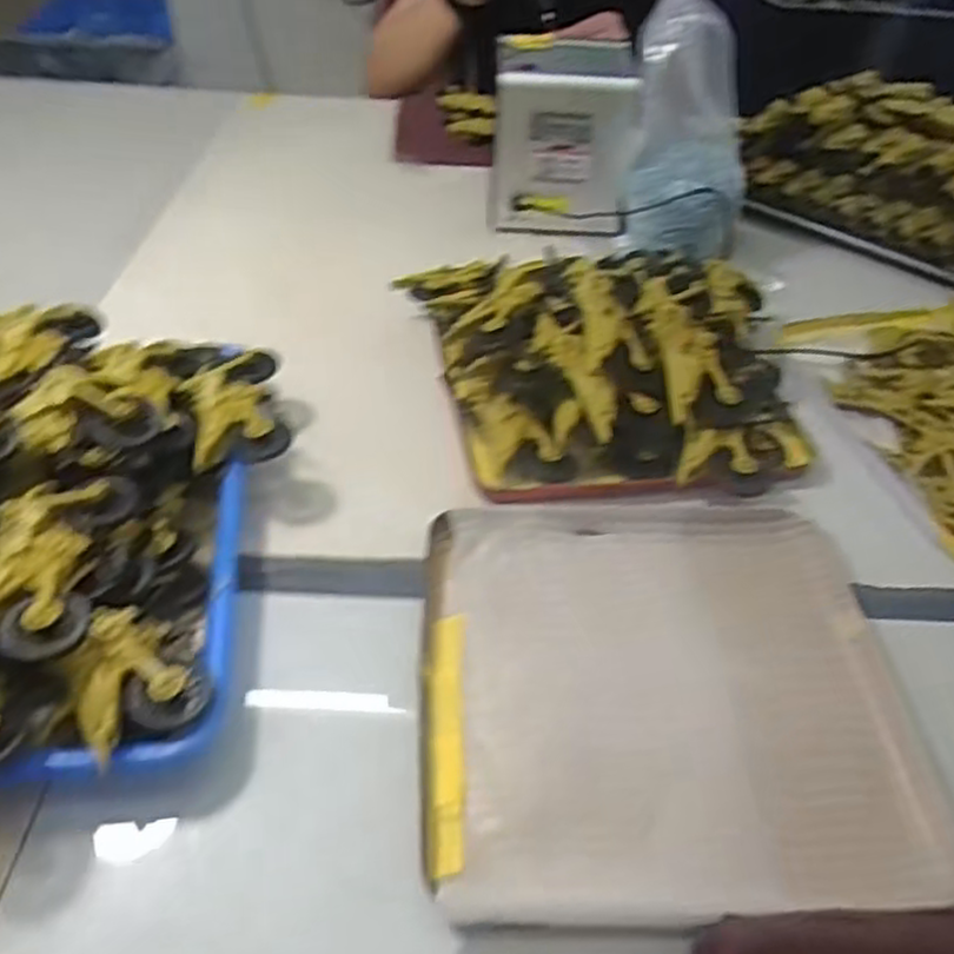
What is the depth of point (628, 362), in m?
0.57
